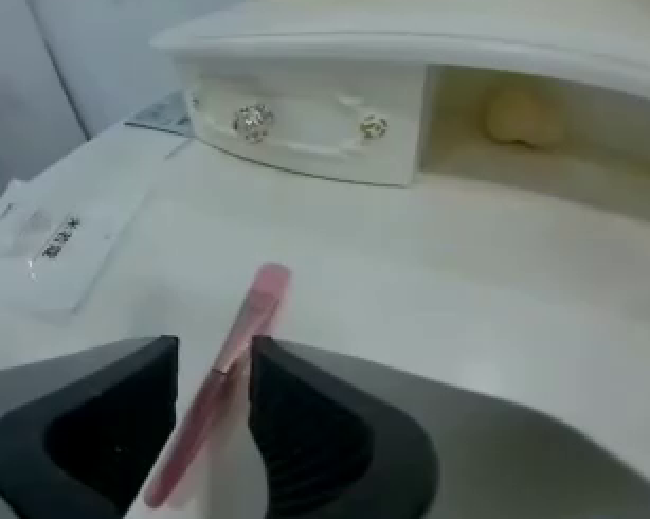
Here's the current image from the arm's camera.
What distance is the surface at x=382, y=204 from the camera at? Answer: 189 millimetres
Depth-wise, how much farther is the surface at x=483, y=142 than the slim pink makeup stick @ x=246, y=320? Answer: 79 millimetres
